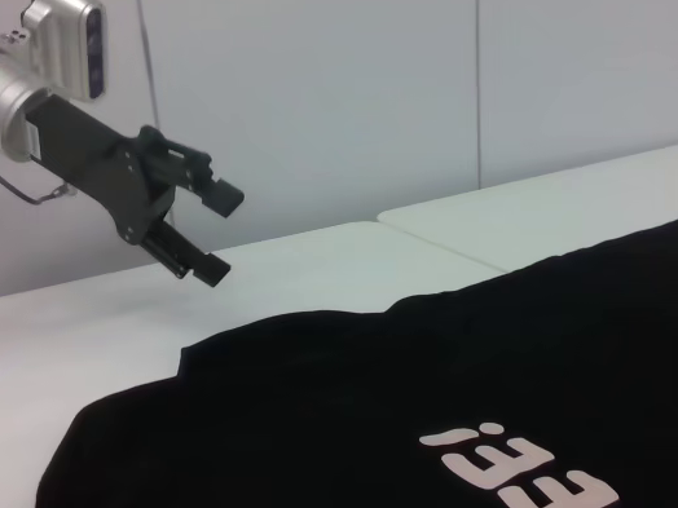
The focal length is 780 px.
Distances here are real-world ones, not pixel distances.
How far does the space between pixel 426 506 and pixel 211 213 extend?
1.833ft

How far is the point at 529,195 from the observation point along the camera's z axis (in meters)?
0.935

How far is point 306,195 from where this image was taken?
0.919 metres

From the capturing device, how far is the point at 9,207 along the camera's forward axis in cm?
79.2

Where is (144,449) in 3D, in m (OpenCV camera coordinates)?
(-0.108, 0.108, 0.444)

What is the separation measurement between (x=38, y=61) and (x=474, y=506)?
1.496 ft

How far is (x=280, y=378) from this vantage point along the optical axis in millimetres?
510

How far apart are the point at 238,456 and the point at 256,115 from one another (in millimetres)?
512

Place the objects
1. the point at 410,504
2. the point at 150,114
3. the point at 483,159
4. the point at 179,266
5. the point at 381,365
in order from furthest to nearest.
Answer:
the point at 483,159
the point at 150,114
the point at 179,266
the point at 381,365
the point at 410,504

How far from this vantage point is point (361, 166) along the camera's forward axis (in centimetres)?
93.8

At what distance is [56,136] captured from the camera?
56.9 cm

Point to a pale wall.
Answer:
[393, 51]

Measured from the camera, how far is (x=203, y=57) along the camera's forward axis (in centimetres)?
82.9

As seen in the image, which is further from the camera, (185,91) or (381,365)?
(185,91)

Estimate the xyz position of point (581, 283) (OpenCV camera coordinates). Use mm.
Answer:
(198, 24, 638)

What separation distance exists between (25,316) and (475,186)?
0.566 m

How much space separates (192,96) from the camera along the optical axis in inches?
32.91
